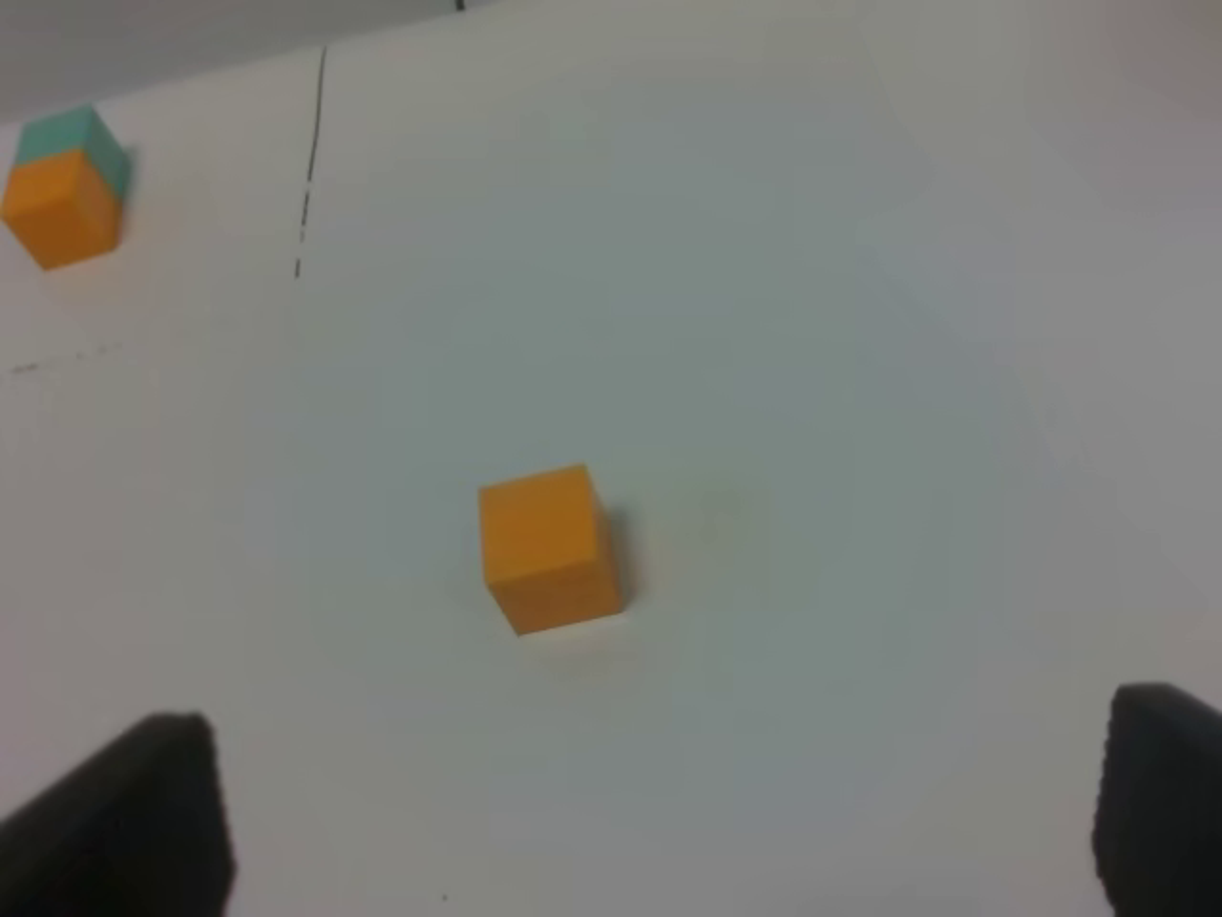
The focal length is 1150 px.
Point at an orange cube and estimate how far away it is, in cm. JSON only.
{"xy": [550, 547], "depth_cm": 38.2}
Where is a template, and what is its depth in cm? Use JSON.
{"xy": [62, 191], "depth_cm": 59.0}
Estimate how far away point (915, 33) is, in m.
0.60
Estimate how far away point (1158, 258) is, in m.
0.46
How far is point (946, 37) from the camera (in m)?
0.59
